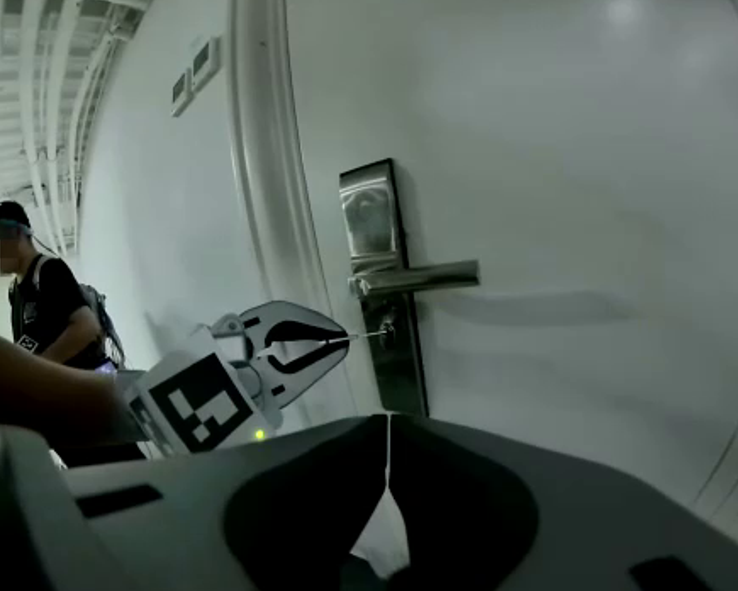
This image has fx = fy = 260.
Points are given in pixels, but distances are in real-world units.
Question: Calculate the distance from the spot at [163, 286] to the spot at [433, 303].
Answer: 33.3 in

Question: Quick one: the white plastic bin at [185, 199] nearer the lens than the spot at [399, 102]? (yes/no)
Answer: I'd need a view that shows the white plastic bin, and this one doesn't.

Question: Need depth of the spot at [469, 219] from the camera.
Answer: 9.5 in

